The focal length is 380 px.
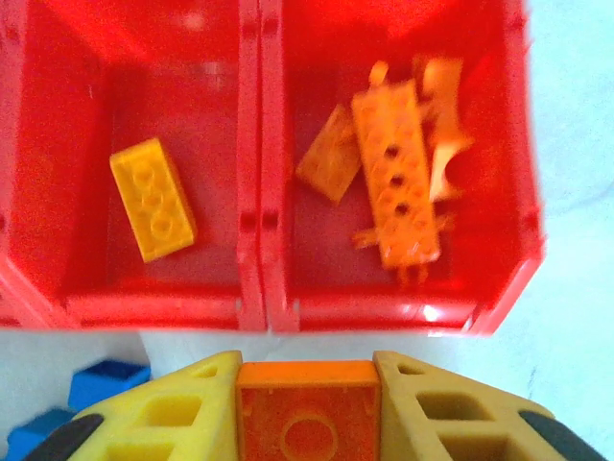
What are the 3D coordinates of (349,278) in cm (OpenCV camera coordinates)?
(2.9, 2.8, 23.2)

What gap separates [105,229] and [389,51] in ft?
0.679

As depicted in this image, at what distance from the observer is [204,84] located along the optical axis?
0.249 m

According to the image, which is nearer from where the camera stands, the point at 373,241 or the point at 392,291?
the point at 392,291

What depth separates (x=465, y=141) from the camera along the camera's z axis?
192 mm

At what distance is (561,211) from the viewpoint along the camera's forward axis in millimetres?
236

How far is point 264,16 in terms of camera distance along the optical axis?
0.560 feet

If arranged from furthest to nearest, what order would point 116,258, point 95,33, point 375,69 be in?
point 116,258
point 95,33
point 375,69

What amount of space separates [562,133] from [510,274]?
0.133 meters

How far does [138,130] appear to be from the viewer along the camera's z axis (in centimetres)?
24.8

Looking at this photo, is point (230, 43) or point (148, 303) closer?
point (148, 303)

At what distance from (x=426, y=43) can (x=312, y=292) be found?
15.4cm

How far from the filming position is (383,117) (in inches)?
7.66

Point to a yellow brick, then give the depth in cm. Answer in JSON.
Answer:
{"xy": [153, 199], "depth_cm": 22.2}

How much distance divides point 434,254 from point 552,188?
99 mm

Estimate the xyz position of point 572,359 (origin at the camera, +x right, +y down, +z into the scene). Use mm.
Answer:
(165, 78, 228)

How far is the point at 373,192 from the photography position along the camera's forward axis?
0.206 metres

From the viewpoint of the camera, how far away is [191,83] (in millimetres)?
249

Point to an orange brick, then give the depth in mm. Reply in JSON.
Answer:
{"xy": [307, 413], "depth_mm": 76}
